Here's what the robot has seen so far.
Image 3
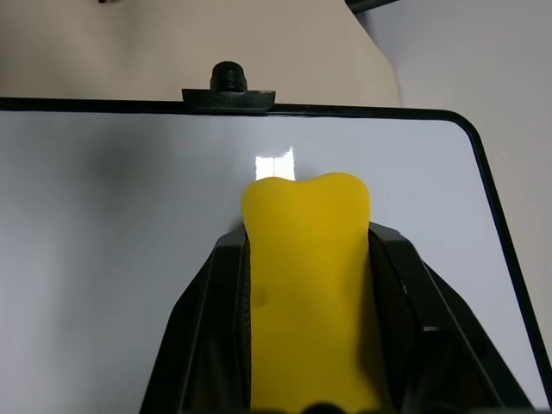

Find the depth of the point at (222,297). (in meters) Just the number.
0.068
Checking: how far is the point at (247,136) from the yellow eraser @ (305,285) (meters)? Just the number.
0.059
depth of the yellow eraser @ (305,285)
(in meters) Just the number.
0.083
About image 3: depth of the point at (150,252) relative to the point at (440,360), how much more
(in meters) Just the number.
0.038
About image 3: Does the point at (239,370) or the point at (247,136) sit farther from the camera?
point at (247,136)
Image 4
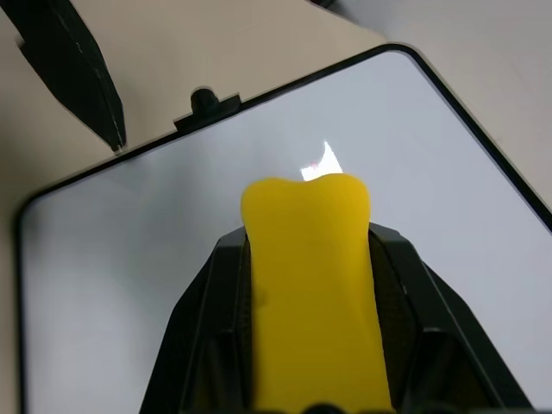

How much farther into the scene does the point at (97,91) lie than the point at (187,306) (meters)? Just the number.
0.067
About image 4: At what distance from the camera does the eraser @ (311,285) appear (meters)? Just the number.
0.084
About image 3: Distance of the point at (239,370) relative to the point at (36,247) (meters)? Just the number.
0.070
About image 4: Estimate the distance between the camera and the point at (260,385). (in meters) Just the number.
0.072
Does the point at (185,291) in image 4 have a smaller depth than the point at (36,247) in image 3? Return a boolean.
true
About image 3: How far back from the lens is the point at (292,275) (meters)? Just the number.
0.084
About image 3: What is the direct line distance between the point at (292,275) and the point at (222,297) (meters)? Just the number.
0.023
